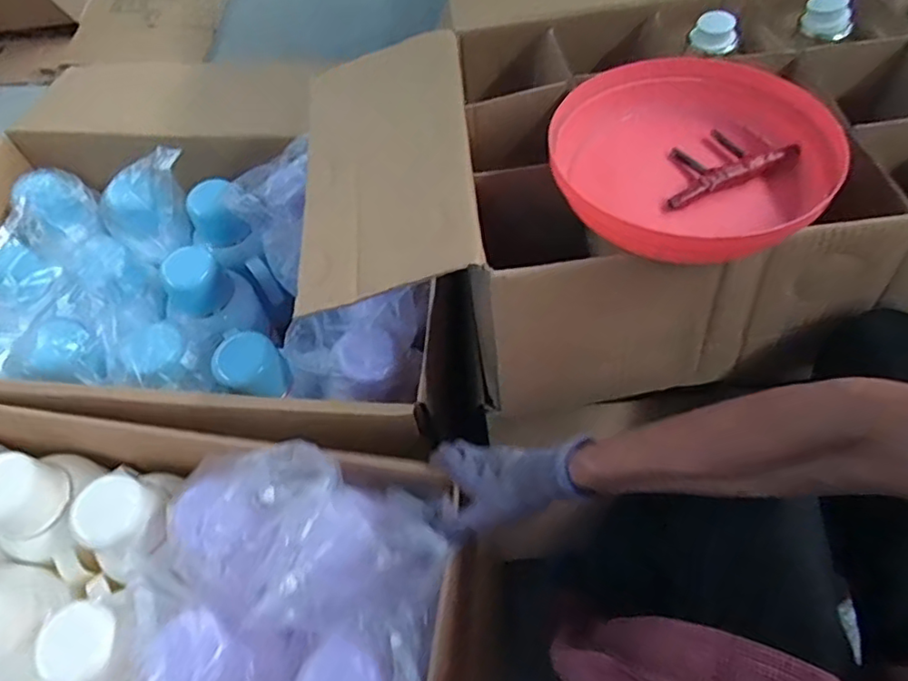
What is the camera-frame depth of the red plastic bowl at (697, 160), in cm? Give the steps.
Edges: (549, 160), (849, 160)
Real span across the view ≈ 25.9 cm
Span in pixels = 849 - 549 = 300 px
Focal length ≈ 610 px
Depth = focal length · real span / span in pixels = 610 · 25.9 / 300 = 52.7 cm
